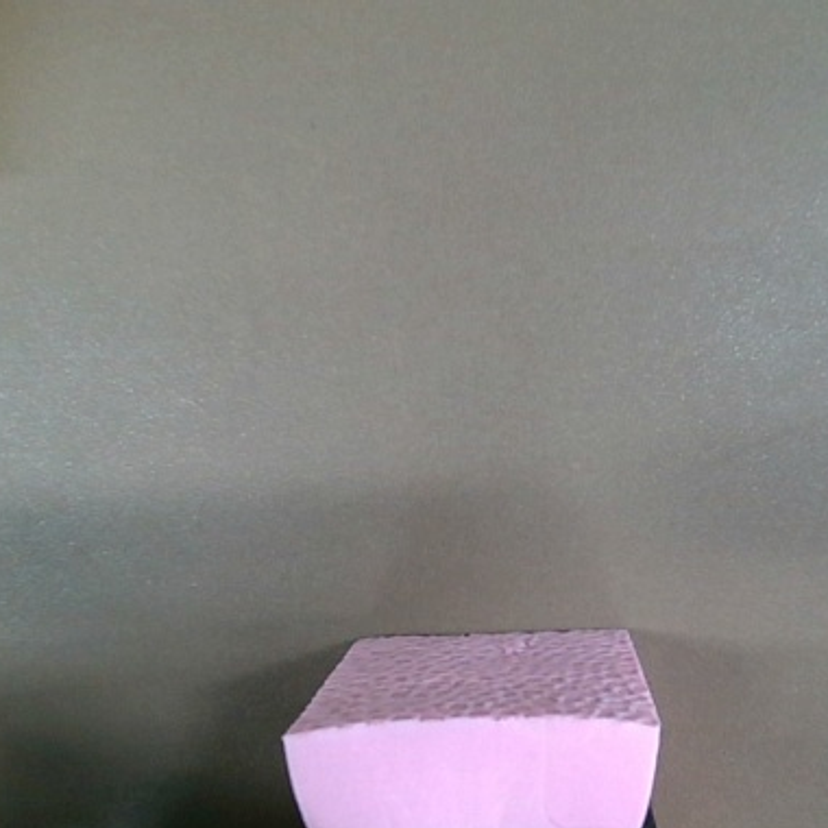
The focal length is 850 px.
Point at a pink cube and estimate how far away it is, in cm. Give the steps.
Pixel: (473, 752)
Opposite edges: (285, 769), (658, 727)
Size in the image = √((658 - 285)² + (769 - 727)²) = 375 px
Real size ≈ 5.8 cm
Depth = focal length × real size / size in the image = 850 × 5.8 / 375 = 13.1 cm
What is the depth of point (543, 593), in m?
0.187
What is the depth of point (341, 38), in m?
0.177
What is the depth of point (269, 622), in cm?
18.8
